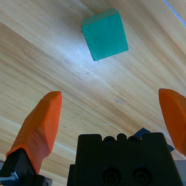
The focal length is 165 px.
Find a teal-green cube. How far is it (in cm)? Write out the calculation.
Pixel: (104, 34)
Opposite edges: (86, 41), (123, 28)
Size in the image = √((123 − 86)² + (41 − 28)²) = 39 px
Physical size ≈ 4.0 cm
Distance = focal length × physical size / size in the image = 165 × 4.0 / 39 = 16.9 cm
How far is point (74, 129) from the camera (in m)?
0.293
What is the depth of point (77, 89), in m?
0.249
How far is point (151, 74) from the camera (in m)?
0.242
